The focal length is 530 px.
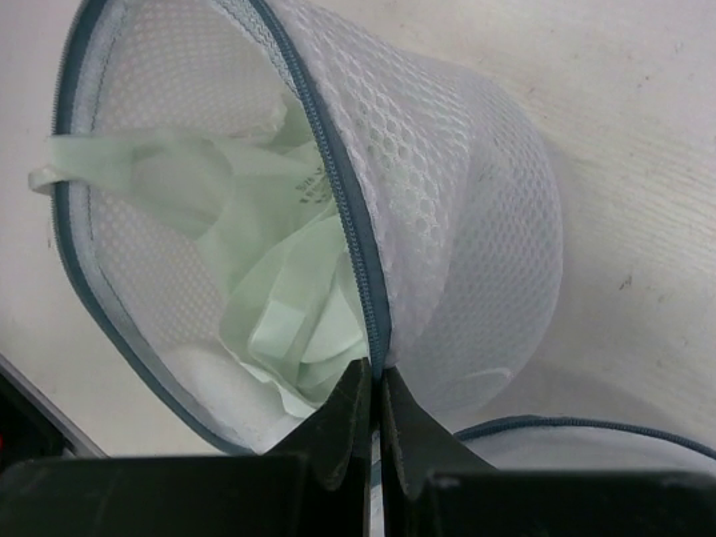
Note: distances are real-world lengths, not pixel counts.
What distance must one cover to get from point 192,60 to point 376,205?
0.354 feet

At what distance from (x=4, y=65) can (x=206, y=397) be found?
38.3 centimetres

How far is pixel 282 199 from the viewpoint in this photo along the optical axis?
0.708 feet

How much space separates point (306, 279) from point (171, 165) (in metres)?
0.065

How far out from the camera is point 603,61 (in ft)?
0.719

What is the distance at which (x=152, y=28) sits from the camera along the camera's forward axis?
173 mm

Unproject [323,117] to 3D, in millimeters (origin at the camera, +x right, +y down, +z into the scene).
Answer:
(-7, -32, 115)

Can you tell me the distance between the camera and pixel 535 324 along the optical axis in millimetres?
193

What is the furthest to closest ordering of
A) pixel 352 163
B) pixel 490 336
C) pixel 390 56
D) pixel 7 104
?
pixel 7 104 > pixel 490 336 > pixel 390 56 > pixel 352 163

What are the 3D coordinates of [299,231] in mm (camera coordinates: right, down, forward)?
(-24, -15, 214)

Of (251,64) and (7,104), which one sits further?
(7,104)

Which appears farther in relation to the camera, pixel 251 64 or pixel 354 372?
pixel 251 64

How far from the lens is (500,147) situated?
0.547 feet

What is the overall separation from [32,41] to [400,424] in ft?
1.492

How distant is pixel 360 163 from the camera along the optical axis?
0.378ft

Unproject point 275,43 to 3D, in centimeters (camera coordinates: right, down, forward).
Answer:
(-1.8, -5.0, 11.9)

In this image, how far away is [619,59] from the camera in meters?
0.216

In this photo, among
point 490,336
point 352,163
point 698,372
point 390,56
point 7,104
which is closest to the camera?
point 352,163

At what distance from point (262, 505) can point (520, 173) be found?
0.524 feet

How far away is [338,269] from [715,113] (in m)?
0.159

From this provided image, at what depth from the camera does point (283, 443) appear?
0.088 meters

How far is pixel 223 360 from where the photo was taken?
20.7 centimetres

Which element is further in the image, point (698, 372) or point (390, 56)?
point (698, 372)
